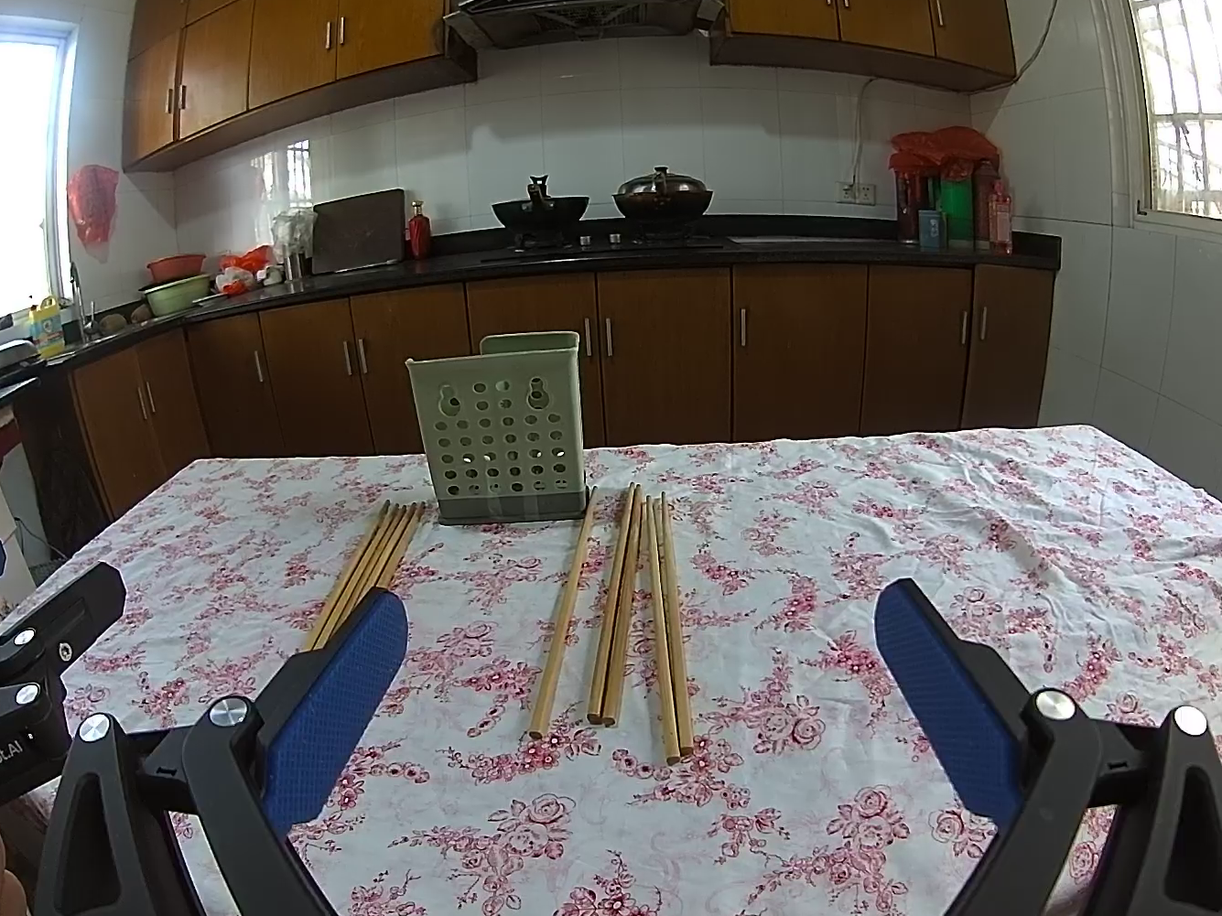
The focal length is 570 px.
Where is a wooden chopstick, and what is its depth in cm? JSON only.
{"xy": [579, 549], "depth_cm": 40.4}
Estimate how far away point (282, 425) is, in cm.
164.4
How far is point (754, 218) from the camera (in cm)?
198.9
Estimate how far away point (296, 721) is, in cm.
6.5
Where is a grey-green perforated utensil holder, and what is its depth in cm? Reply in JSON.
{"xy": [498, 413], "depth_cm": 41.9}
